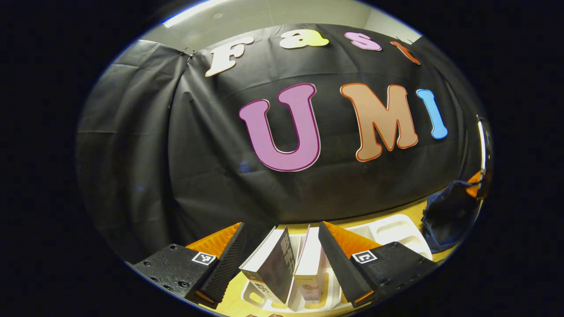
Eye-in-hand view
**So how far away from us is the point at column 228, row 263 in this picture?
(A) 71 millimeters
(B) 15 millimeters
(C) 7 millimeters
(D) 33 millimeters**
A

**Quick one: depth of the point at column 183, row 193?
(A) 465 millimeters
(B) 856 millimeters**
A

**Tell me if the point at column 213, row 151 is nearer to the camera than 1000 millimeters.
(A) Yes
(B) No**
A

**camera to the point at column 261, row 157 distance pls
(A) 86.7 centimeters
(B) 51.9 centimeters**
B

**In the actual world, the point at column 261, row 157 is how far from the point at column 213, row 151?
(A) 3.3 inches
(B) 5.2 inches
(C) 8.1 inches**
C

